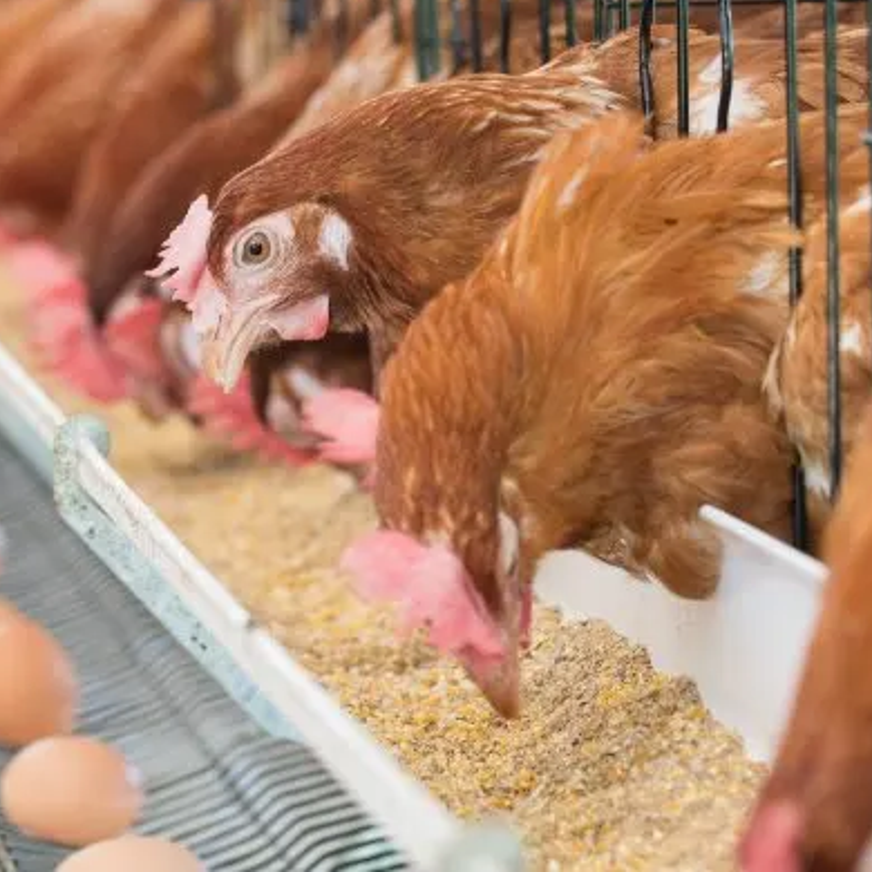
<question>I'm checking: the brown egg near <70, 790> further than 200 cm from the camera?</question>
<answer>no</answer>
<question>what is distance of the brown hen near <591, 385> to the camera
(Unit: cm)</question>
<answer>~131 cm</answer>
<question>Say the depth of the surface at <423, 611>. (Unit: cm)</question>
<answer>~123 cm</answer>
<question>Is the surface at <792, 475> less than 70 cm away from where the picture was taken?</question>
<answer>no</answer>
<question>Is the surface at <528, 92> nearer than 90 cm to the camera or not?</question>
<answer>no</answer>
<question>How long would a straight line from the brown egg near <70, 790> to the surface at <528, 92> be (cm)?</question>
<answer>~33 cm</answer>
